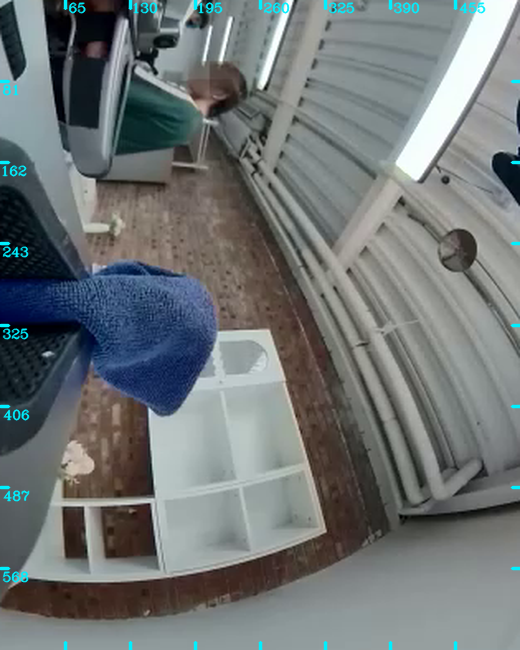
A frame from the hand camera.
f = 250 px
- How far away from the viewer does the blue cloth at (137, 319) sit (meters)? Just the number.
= 0.09
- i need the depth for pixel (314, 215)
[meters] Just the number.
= 2.45
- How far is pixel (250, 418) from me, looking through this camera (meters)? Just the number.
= 1.28
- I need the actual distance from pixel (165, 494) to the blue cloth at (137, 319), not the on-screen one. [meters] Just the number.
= 0.95
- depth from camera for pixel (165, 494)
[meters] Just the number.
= 0.77
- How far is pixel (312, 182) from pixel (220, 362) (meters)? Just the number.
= 2.26
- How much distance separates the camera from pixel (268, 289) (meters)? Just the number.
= 1.99
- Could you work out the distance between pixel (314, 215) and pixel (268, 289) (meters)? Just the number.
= 1.09
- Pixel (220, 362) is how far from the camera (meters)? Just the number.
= 1.13
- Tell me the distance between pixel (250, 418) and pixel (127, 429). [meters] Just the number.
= 0.62
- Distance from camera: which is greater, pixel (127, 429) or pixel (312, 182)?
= pixel (312, 182)
